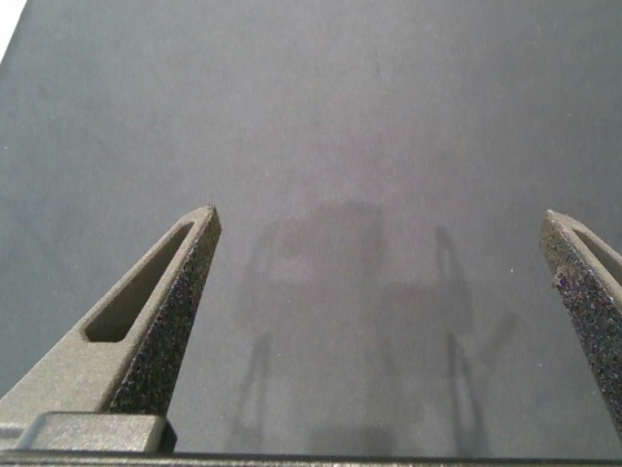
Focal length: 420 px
Q1. How far is point x=603, y=110 from me, looking through this camera in cm?
A1. 28.4 centimeters

Q2. If you measured from the camera, would point x=289, y=328 or point x=586, y=131 be closer?
A2. Point x=289, y=328

Q3. depth of point x=197, y=183
Answer in cm.
A3. 28.2 centimeters

Q4. By how much does the camera's distance to point x=544, y=49 exceed its distance to point x=402, y=383 in cm?
A4. 8.7 centimeters

Q5. Tell me the distance between the camera and point x=345, y=321. Answer in cm.
A5. 23.9 centimeters

Q6. Distance from point x=289, y=328 to point x=603, y=110 in cm?
A6. 26.7 centimeters

